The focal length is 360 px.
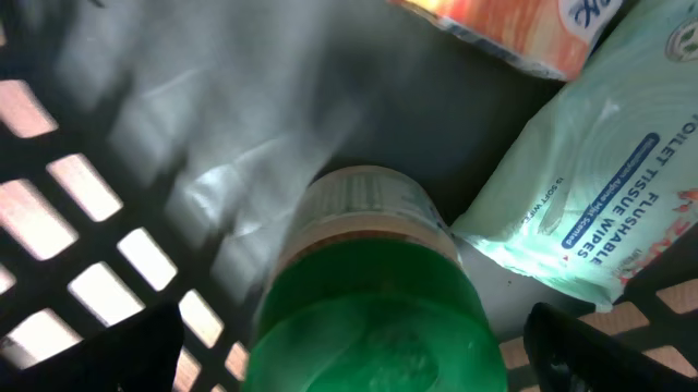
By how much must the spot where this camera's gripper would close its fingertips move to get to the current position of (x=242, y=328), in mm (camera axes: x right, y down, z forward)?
(-53, 32, 80)

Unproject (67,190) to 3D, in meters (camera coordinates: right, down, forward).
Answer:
(-0.098, -0.002, 0.121)

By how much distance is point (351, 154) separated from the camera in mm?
151

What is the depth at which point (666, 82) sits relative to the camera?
11.4cm

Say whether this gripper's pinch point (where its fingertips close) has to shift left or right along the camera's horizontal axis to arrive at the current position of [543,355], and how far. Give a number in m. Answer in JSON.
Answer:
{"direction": "right", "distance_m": 0.049}

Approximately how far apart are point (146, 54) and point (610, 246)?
7.48 inches

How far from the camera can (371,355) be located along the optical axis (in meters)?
0.071

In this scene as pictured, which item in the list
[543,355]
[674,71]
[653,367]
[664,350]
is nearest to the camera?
[653,367]

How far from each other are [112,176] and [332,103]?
9.1cm

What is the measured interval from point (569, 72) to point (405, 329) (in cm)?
9.6

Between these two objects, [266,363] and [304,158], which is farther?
[304,158]

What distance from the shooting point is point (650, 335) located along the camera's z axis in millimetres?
142

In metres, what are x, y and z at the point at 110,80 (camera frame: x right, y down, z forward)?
(-0.094, -0.046, 0.137)

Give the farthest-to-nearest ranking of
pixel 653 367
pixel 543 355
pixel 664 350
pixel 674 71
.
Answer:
1. pixel 664 350
2. pixel 674 71
3. pixel 543 355
4. pixel 653 367

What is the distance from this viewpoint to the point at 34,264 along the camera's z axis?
4.13 inches

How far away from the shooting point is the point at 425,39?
0.131 meters

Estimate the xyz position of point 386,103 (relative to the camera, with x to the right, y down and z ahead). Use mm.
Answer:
(14, -37, 142)

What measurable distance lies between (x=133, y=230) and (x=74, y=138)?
4.0 centimetres

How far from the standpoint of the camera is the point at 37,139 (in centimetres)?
11.8

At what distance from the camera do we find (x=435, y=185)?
156mm

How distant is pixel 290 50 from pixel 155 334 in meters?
0.104

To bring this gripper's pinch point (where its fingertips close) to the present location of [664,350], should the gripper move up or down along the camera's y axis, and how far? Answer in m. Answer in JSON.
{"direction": "down", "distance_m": 0.026}

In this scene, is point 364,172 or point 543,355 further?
point 364,172

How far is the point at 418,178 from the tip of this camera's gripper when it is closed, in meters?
0.078

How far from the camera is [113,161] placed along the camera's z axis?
0.142 m

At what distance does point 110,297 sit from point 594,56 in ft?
0.614

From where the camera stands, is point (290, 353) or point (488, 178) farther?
point (488, 178)
